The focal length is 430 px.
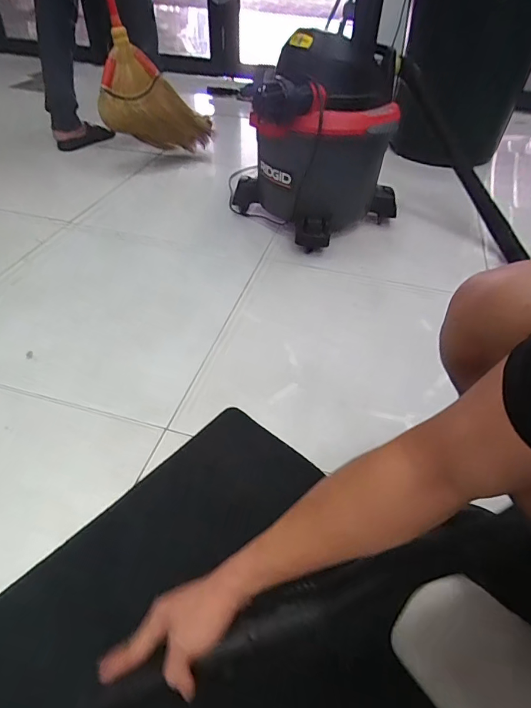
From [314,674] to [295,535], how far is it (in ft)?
0.70

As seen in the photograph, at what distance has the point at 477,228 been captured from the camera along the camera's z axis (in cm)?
125.6

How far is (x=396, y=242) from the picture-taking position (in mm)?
1294

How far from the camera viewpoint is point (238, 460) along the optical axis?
2.301 ft

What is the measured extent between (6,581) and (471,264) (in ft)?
4.29

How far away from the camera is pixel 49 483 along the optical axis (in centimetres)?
66.3

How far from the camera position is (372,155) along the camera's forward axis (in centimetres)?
109.0

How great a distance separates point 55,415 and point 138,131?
119.0cm

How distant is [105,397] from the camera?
0.80 meters

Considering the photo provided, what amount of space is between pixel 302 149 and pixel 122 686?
109.1 centimetres

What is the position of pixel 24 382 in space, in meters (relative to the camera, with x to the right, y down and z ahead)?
(-0.462, 0.055, 0.816)

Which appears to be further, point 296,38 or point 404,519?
point 296,38

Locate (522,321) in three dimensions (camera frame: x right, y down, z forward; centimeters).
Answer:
(20.3, -2.6, 33.6)

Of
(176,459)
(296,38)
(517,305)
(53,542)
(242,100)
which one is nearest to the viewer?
(517,305)

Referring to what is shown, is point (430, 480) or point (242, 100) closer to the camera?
point (430, 480)

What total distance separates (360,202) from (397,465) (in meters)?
1.05

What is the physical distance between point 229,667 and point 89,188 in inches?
63.80

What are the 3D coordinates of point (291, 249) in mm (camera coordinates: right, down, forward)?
(71, -288, 1172)

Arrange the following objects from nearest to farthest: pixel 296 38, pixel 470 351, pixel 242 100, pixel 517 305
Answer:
1. pixel 517 305
2. pixel 470 351
3. pixel 296 38
4. pixel 242 100

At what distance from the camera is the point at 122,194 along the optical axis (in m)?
1.35

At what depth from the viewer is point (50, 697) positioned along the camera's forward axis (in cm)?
44.9

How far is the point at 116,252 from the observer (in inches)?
47.16

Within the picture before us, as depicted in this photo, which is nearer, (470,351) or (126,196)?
(470,351)
